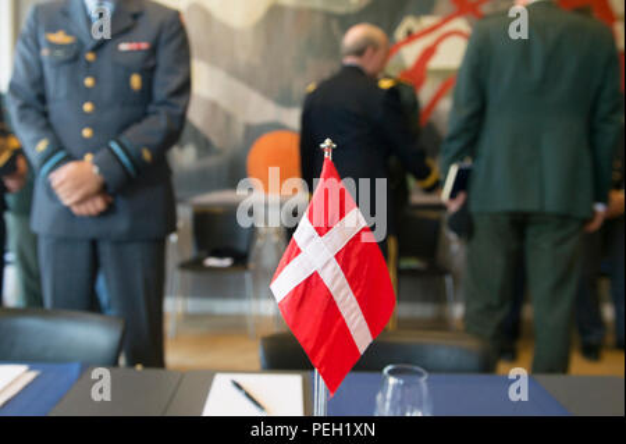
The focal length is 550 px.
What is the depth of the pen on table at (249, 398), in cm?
89.4
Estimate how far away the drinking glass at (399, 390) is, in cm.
79.4
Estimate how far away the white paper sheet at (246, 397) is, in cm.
91.5
